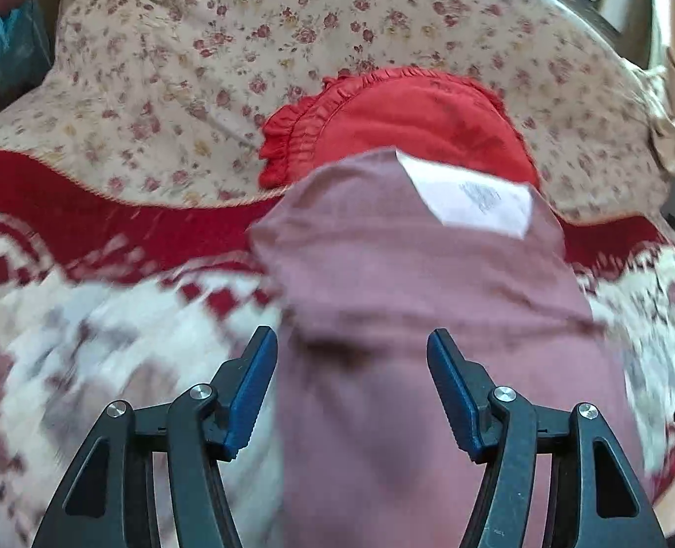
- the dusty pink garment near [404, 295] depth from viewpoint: 23.8cm
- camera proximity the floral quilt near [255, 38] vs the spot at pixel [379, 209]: The spot at pixel [379, 209]
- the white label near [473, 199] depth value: 29.8cm
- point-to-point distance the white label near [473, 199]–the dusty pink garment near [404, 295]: 14.7cm
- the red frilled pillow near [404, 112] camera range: 31.6cm
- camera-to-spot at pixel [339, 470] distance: 14.5cm
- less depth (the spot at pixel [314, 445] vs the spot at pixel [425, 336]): The spot at pixel [314, 445]
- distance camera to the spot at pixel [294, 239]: 26.4cm
